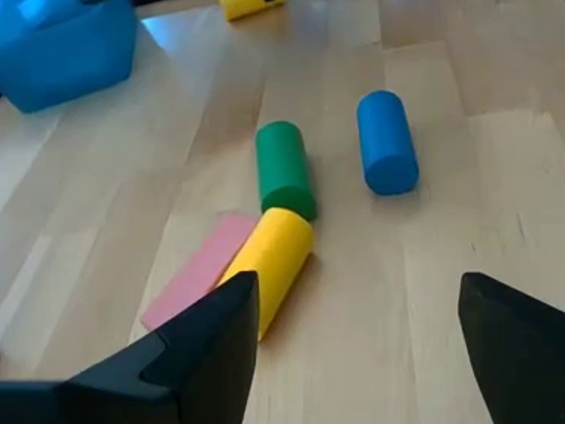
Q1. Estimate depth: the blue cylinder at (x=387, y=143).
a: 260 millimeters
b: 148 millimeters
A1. a: 260 millimeters

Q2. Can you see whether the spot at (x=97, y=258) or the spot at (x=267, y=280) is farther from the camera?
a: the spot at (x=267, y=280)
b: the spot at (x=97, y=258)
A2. b: the spot at (x=97, y=258)

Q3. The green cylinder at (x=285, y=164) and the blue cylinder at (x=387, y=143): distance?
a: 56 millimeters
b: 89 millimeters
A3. a: 56 millimeters

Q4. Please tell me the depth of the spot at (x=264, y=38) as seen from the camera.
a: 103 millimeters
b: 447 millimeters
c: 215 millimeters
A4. b: 447 millimeters

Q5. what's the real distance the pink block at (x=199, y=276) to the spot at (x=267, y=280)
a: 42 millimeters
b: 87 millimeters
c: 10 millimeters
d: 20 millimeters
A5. a: 42 millimeters

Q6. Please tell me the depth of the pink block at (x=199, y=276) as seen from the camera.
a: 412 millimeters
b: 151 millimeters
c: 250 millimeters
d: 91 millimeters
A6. c: 250 millimeters

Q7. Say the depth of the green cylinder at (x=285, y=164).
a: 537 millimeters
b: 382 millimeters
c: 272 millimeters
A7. c: 272 millimeters

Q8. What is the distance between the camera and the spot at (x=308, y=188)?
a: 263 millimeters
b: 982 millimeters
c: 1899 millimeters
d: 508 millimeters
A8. a: 263 millimeters

